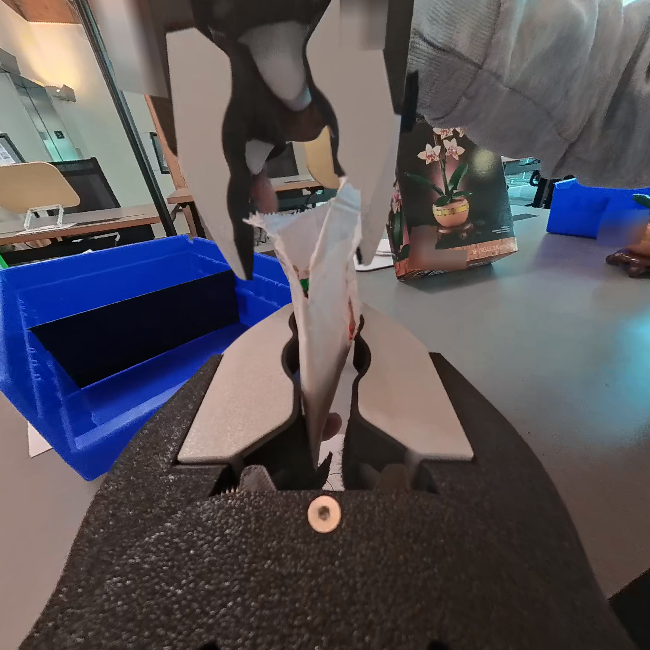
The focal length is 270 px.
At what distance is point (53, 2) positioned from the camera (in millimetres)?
3931

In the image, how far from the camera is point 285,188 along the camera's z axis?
5.472ft

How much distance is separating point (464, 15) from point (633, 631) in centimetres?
32.1

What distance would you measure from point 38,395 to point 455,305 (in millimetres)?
420

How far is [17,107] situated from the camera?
355.7cm

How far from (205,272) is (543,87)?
1.356ft

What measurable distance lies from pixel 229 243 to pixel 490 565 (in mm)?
125

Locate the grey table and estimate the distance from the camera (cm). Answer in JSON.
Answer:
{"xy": [510, 334], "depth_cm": 31.4}

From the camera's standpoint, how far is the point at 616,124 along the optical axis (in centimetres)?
18.8

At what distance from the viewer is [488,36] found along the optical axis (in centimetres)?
16.1

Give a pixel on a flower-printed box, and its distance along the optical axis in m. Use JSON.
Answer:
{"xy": [453, 211], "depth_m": 0.421}

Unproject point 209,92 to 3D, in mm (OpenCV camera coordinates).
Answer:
(-44, -89, 104)

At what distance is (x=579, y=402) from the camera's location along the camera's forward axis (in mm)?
228

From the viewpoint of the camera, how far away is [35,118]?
4.280 metres

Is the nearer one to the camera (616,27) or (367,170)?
(367,170)

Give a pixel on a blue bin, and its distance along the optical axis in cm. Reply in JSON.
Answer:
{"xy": [105, 281], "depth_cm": 37.0}

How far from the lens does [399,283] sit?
45.8cm

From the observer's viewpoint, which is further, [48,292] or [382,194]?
[48,292]

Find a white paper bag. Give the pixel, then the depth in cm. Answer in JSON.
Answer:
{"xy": [330, 246], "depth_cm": 7.5}

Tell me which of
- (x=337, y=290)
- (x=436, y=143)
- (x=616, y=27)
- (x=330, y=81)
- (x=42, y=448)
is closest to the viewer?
(x=337, y=290)

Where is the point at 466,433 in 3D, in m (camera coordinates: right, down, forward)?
(0.035, 0.027, 0.067)
